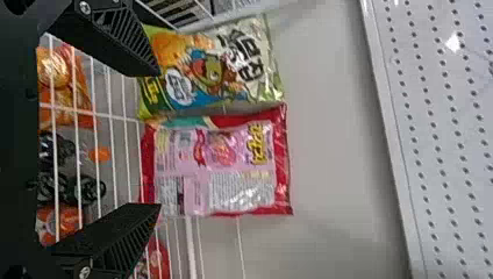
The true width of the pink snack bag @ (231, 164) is 0.216 m.
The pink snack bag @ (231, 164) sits 0.367 m from the camera.
